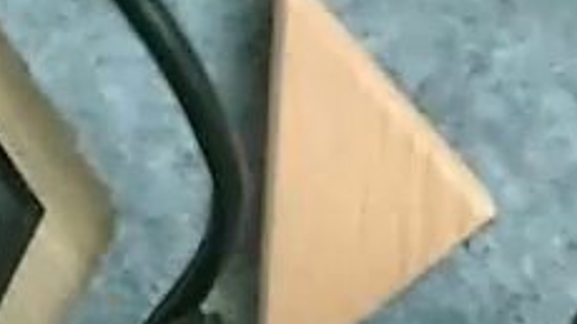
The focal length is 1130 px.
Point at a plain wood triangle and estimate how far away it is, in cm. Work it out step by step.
Location: (372, 202)
Opposite edges: (268, 178), (484, 189)
Apparent size = √((484 - 268)² + (189 - 178)²) = 216 px
Real size ≈ 2.3 cm
Depth = focal length · real size / apparent size = 1130 · 2.3 / 216 = 12.0 cm
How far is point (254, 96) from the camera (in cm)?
12.5
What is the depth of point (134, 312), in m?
0.13
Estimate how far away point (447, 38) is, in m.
0.12
